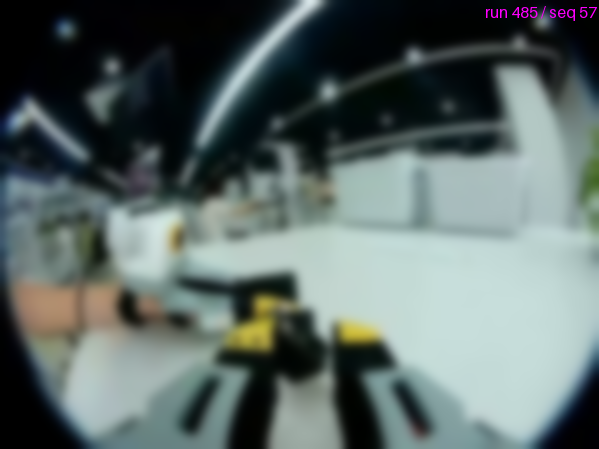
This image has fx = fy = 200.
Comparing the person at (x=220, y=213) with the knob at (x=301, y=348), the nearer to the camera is the knob.
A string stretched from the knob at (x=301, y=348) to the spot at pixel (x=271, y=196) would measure 2098 millimetres.
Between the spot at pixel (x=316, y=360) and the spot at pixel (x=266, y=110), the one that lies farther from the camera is the spot at pixel (x=266, y=110).
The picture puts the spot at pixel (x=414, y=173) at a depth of 665 millimetres.
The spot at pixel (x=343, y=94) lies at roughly 3195 millimetres from the camera.
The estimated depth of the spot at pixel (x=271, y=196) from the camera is 2120 millimetres.
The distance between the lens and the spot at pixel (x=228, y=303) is 157 millimetres.
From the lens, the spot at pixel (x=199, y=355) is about 125 millimetres away.
